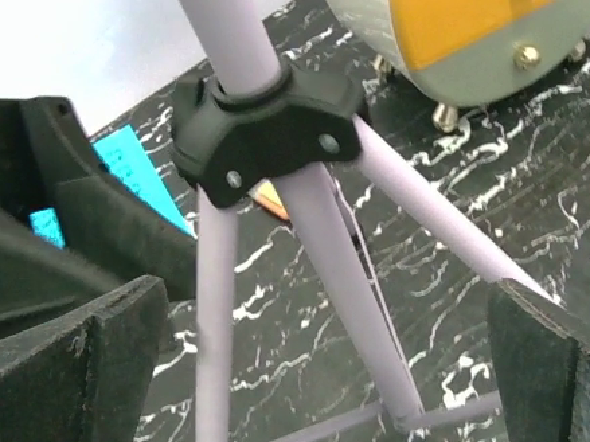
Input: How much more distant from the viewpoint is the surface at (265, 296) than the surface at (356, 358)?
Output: 0.068 m
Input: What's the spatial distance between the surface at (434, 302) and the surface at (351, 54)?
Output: 0.371 m
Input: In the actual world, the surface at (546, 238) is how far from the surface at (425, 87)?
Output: 0.165 m
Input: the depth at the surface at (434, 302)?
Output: 0.440 m
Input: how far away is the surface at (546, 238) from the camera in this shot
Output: 0.443 m
